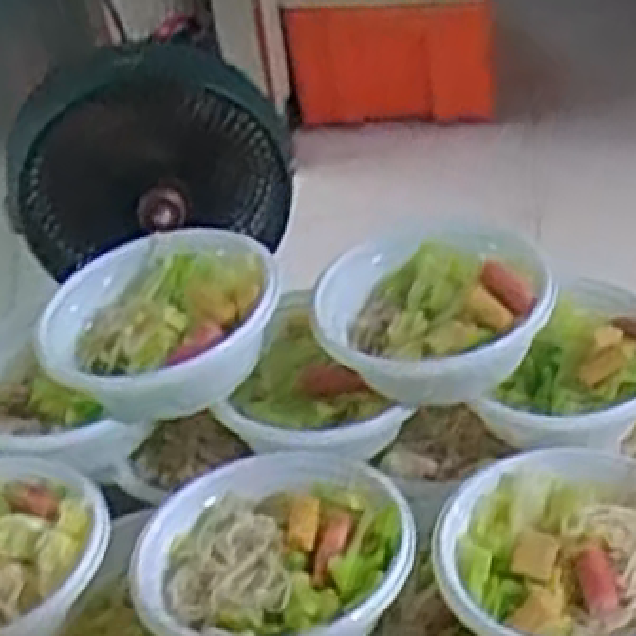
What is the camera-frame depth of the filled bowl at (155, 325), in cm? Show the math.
Edges: (37, 322), (268, 322)
Physical span parallel to the image plane ≈ 15.5 cm
Apparent span = 268 − 37 = 231 px
Focal length ≈ 1230 px
Depth = focal length × physical span / apparent span = 1230 × 15.5 / 231 = 82.5 cm
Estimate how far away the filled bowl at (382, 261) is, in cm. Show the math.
Edges: (312, 303), (555, 303)
Physical span parallel to the image plane ≈ 16.8 cm
Apparent span = 555 − 312 = 243 px
Depth = focal length × physical span / apparent span = 1230 × 16.8 / 243 = 85.0 cm
